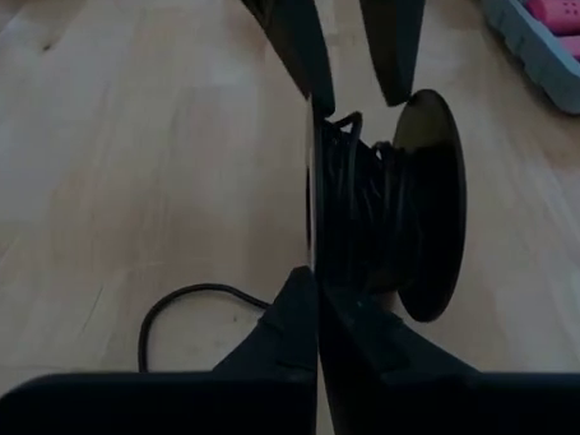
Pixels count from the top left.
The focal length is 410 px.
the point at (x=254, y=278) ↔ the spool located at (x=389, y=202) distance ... 6.0 centimetres
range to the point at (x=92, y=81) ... 22.4 centimetres
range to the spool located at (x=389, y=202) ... 11.4 centimetres
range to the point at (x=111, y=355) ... 13.2 centimetres
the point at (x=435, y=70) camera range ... 22.9 centimetres
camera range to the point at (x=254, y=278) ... 15.0 centimetres
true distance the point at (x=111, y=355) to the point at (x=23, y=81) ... 17.7 centimetres
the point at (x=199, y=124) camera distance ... 20.2 centimetres
